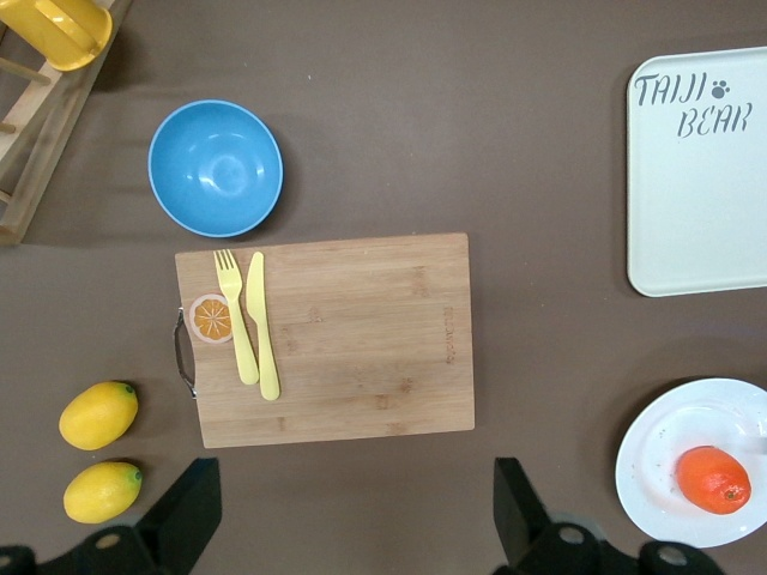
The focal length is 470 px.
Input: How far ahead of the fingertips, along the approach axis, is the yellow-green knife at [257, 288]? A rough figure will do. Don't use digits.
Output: Thirty-six centimetres.
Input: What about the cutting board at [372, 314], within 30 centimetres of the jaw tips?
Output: No.
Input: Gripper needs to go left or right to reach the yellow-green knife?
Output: Left.
